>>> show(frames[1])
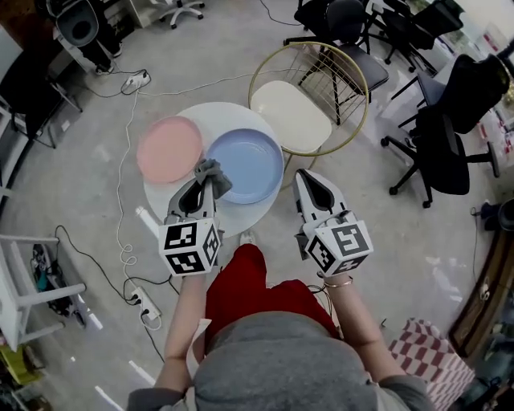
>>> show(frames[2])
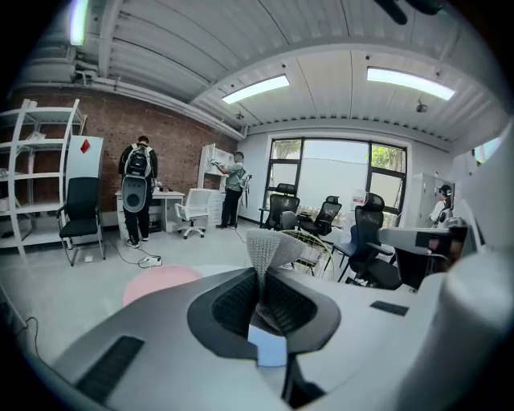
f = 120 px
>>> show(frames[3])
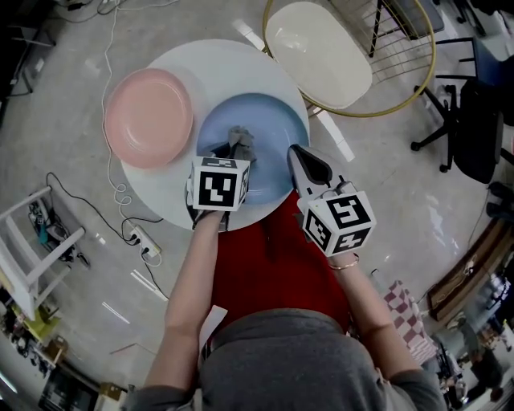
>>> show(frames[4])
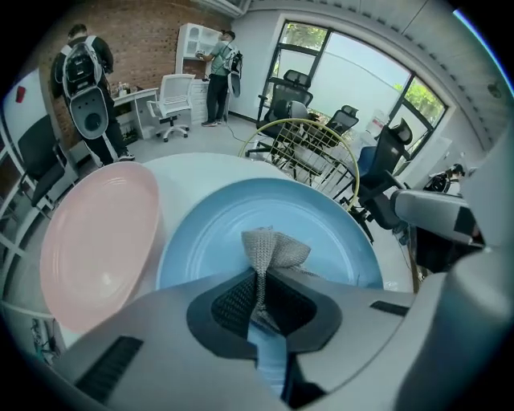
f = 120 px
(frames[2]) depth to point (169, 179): 2.19 metres
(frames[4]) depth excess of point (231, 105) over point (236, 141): 0.73 metres
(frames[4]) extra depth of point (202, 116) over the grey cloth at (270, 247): 1.73 metres
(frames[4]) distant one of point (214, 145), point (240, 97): Point (240, 97)
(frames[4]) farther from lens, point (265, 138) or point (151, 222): Point (265, 138)
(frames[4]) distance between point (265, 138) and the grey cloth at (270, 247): 2.13 metres
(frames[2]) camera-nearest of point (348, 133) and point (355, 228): Point (355, 228)
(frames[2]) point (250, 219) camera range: 3.55 metres
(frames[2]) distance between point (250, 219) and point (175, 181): 2.20 metres
